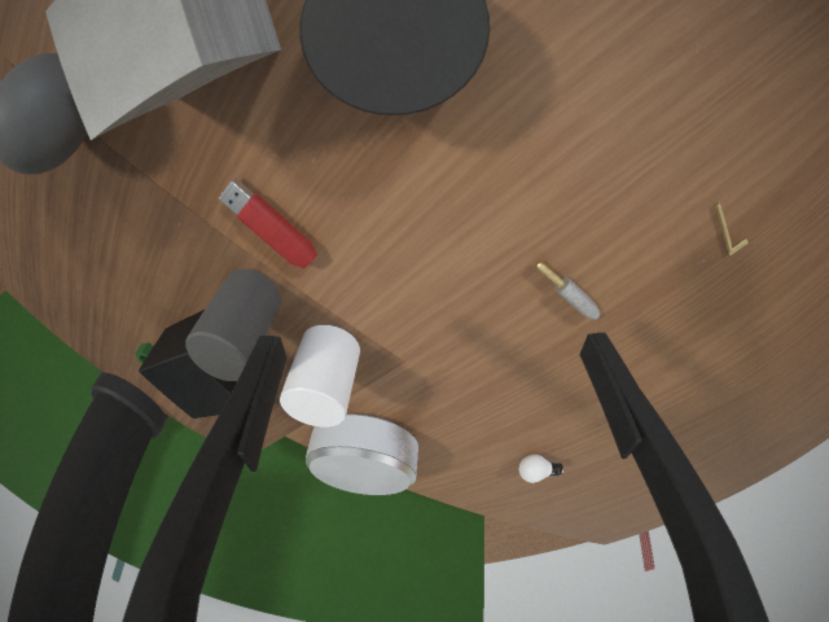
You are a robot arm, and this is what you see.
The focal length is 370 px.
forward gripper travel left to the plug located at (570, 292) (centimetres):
5
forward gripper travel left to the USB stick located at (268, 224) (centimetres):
6
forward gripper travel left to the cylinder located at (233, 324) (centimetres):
3
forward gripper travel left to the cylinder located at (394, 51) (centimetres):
3
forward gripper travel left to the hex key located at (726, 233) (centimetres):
4
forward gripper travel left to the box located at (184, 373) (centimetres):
4
